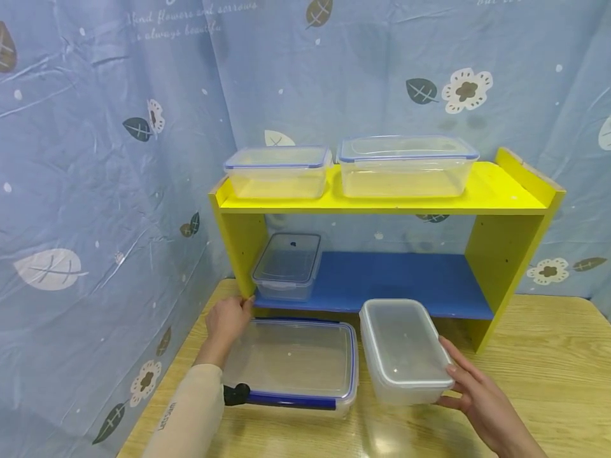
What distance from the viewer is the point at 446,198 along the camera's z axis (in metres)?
0.44

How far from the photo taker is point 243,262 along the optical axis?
0.60 meters

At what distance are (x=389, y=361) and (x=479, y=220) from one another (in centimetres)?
38.5

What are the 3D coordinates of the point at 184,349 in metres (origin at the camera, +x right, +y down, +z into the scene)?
(-0.290, 0.320, 0.713)

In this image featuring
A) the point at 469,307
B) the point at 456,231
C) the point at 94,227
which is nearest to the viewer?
the point at 94,227

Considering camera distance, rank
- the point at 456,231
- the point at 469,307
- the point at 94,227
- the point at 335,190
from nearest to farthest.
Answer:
1. the point at 94,227
2. the point at 335,190
3. the point at 469,307
4. the point at 456,231

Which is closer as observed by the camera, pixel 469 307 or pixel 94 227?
pixel 94 227

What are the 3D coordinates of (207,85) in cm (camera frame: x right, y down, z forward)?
(-19.2, -31.2, 58.7)

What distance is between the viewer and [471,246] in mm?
670

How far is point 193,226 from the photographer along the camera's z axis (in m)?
0.73

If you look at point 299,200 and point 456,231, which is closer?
point 299,200

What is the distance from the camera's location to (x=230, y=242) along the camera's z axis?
54.5 cm

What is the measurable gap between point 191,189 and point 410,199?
0.51 meters

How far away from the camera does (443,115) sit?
547 mm

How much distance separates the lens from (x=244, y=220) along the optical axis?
23.83 inches

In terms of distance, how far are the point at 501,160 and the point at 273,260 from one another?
0.49 meters

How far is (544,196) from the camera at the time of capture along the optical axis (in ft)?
1.37

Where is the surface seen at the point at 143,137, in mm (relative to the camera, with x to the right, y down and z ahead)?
(-277, -174, 509)

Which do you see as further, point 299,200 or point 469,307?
point 469,307

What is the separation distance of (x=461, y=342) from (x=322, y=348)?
0.33m

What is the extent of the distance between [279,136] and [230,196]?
0.628 feet

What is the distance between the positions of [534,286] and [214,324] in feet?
2.59

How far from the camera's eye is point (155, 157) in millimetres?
557
